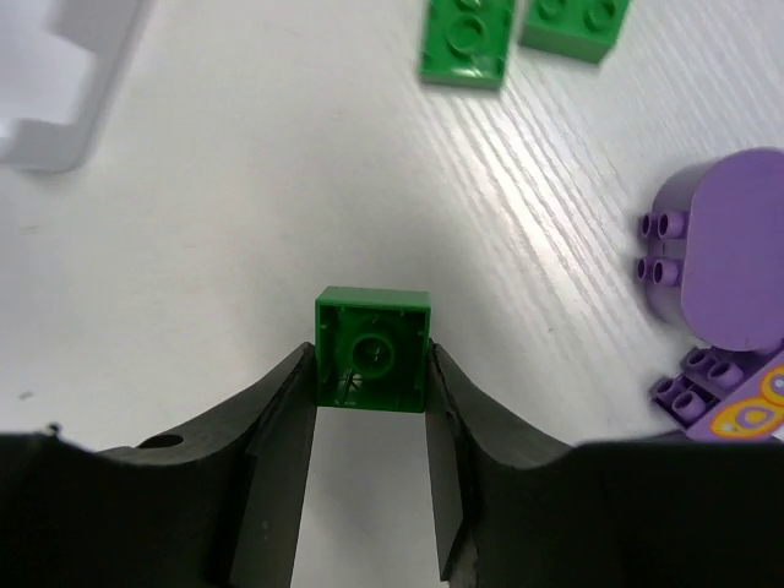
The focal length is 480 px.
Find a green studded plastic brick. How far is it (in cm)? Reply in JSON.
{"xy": [371, 331], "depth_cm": 13.0}
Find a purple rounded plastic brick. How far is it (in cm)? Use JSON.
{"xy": [719, 233], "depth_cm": 14.9}
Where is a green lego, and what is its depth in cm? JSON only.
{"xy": [578, 30], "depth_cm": 15.8}
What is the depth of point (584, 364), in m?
0.192
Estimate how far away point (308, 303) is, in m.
0.205
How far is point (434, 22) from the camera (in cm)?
17.4
